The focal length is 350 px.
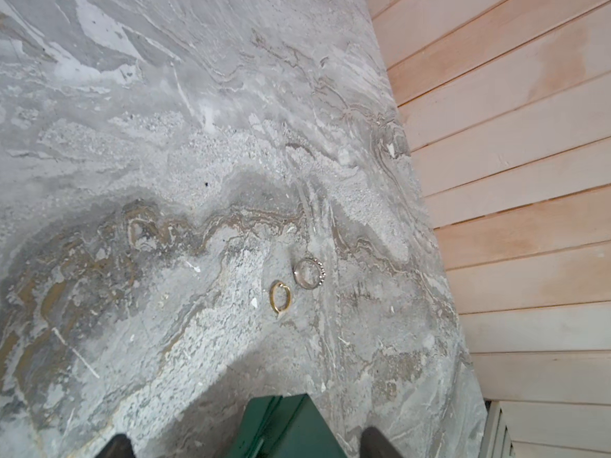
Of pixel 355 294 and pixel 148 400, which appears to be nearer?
pixel 148 400

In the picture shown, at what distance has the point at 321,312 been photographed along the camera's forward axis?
268 millimetres

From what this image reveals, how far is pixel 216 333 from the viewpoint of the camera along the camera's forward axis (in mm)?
184

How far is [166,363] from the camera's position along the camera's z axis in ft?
0.51

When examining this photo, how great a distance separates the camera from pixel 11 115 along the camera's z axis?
124 millimetres

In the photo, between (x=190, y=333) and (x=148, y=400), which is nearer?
(x=148, y=400)

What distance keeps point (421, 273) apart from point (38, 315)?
1.345 feet

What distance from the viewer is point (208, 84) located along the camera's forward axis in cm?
21.9

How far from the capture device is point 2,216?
11.4 cm

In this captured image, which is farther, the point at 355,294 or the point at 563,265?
the point at 563,265

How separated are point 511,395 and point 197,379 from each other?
58.7 cm

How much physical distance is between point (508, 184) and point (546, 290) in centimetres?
14.7

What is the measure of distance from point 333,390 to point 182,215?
0.17 m

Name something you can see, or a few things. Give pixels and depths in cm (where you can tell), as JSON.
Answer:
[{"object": "silver ring", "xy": [308, 273]}, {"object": "bare counter", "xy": [26, 198], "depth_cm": 12.2}, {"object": "gold ring", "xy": [279, 297]}]

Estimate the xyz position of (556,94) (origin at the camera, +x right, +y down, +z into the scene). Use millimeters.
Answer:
(292, -149, 486)

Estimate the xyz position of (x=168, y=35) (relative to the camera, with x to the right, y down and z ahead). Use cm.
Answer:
(-8.2, -10.6, 20.1)

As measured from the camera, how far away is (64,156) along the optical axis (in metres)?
0.14

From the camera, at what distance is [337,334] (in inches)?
10.97
